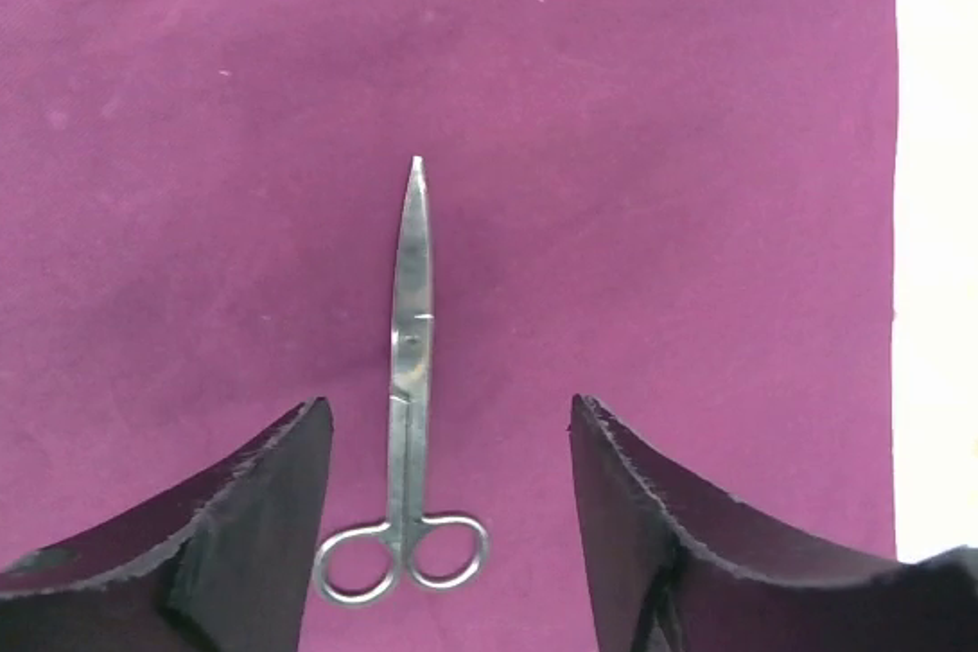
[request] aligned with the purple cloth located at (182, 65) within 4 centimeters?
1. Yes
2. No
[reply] 2. No
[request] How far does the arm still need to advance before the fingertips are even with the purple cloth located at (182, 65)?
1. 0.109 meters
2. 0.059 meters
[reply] 2. 0.059 meters
